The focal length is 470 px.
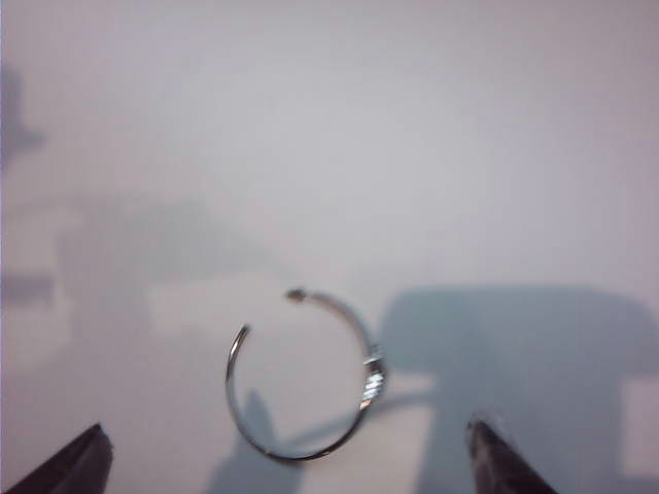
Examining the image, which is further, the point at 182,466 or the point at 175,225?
the point at 175,225

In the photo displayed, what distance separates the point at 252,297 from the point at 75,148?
13.7cm

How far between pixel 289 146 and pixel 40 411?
0.150 m

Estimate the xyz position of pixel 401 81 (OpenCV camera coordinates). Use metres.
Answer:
(0.029, -0.072, 0.205)

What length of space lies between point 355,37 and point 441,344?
0.148 metres

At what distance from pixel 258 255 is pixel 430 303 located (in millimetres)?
72

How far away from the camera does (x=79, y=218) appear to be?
22.4 centimetres

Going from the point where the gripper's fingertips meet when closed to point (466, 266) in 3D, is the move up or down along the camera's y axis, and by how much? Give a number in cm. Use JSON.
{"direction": "up", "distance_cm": 3.0}

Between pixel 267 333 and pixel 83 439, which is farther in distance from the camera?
pixel 267 333

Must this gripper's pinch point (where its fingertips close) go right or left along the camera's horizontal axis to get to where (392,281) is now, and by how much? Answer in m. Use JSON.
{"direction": "right", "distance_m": 0.030}

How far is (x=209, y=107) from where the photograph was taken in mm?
229

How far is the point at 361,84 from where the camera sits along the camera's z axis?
0.210 m

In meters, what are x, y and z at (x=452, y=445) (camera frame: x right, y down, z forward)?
(0.037, 0.062, 0.147)

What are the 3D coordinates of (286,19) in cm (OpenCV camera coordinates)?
(-2.5, -11.5, 23.9)

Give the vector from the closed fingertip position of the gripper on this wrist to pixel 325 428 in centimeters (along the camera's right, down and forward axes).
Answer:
(0.6, 2.5, 6.2)

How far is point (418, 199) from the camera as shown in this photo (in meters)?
0.182

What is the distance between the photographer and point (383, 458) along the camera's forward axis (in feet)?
0.493

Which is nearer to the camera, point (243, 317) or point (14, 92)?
point (243, 317)

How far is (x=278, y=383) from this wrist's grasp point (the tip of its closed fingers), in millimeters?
75

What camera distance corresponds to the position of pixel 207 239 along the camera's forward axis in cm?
20.0

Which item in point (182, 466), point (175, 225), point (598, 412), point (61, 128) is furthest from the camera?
point (61, 128)

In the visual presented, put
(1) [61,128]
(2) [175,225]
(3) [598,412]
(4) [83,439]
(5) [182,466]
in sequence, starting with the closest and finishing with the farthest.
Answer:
(4) [83,439] → (3) [598,412] → (5) [182,466] → (2) [175,225] → (1) [61,128]

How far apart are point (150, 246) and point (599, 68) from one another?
0.648 feet

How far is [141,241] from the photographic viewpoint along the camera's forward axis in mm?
209

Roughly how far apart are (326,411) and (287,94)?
142 mm

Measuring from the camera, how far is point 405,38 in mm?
213

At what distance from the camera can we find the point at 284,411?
164 mm
